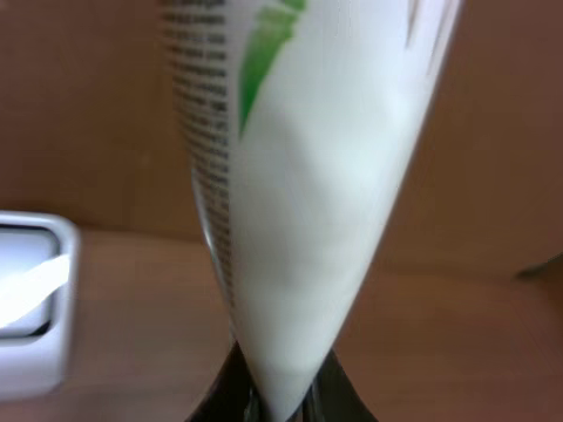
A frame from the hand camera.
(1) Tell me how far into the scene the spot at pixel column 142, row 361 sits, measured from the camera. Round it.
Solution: 0.35 m
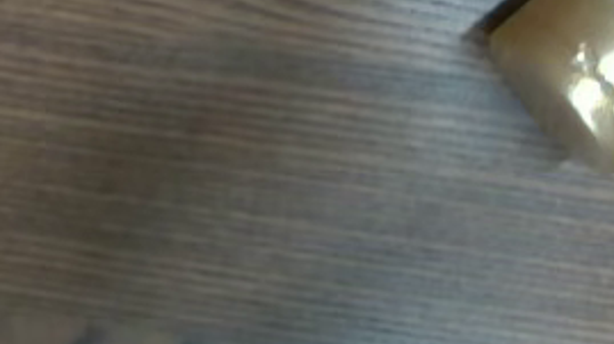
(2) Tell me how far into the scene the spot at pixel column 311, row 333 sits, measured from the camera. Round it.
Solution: 0.23 m
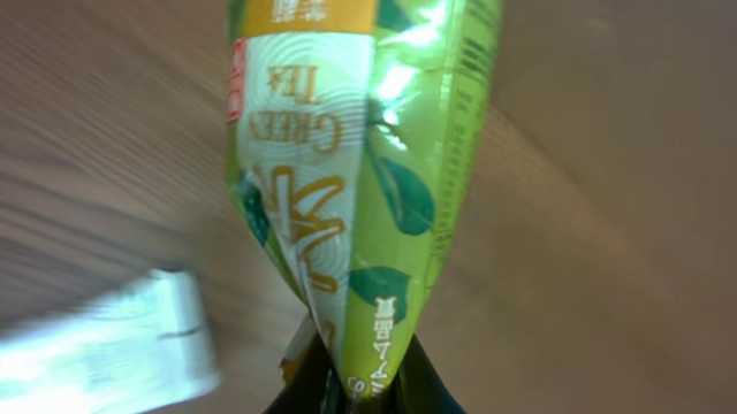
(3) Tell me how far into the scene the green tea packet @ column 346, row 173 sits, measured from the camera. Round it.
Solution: 0.06 m
